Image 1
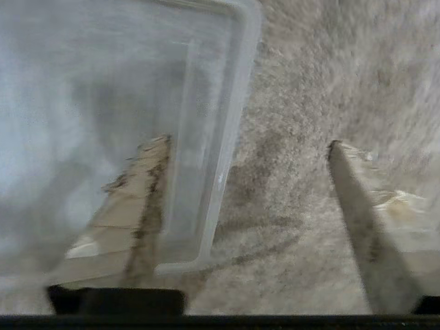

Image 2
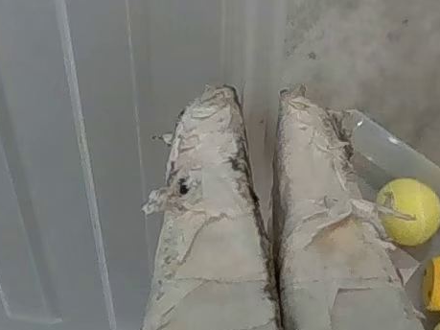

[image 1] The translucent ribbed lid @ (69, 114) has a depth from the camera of 15.1 cm.
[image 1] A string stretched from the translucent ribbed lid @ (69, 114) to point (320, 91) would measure 14.3 cm.
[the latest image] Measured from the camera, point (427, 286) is 60.7 cm away.
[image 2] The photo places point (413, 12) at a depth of 71.4 cm.
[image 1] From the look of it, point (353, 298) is 33.8 cm from the camera.
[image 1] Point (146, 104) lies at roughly 15.8 cm from the camera.
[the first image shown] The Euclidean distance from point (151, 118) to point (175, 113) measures 1.3 cm.
